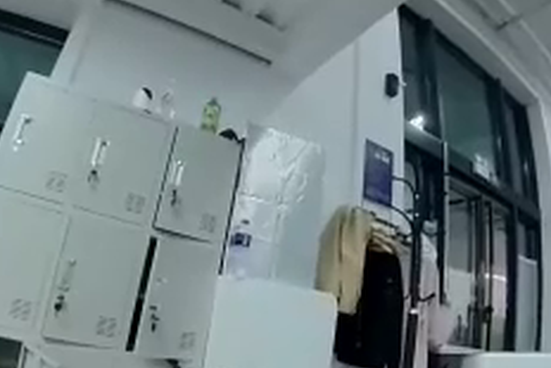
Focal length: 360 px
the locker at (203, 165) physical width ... 27.6 centimeters
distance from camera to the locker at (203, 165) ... 140.9 centimeters
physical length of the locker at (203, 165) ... 42.5 centimeters
